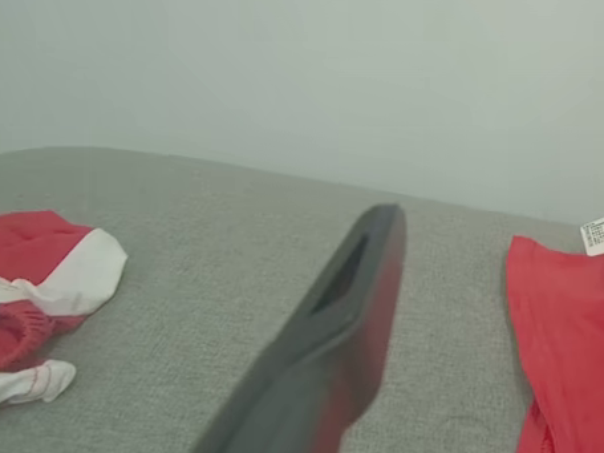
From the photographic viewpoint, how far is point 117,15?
0.716 meters

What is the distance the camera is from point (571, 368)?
29.4 cm

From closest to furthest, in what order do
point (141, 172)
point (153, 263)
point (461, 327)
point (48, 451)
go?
point (48, 451) < point (461, 327) < point (153, 263) < point (141, 172)

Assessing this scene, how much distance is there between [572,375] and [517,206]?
1.364 ft

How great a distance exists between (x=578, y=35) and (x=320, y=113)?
280 millimetres

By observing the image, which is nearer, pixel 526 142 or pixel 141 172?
pixel 141 172

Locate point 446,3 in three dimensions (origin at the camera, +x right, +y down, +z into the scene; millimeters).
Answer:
(139, -221, 621)

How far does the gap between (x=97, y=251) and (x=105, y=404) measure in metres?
0.100

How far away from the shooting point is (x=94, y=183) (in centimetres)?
51.3

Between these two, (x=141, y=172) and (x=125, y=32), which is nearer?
(x=141, y=172)

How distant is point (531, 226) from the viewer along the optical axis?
1.576ft

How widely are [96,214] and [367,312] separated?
0.399 meters

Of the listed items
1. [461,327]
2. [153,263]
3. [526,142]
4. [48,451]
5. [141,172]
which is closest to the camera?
[48,451]

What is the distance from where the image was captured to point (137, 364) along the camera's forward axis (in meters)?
0.329

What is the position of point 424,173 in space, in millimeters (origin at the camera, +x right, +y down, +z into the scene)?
(131, -57, 696)

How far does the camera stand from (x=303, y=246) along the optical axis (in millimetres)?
424

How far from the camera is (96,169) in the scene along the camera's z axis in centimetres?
54.2

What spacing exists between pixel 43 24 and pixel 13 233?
1.389ft

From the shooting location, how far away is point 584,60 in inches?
23.72

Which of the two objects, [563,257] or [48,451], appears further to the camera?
[563,257]

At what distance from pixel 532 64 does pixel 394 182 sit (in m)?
0.196

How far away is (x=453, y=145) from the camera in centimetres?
67.5

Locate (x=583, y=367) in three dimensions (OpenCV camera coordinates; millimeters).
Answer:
(135, 71, 295)
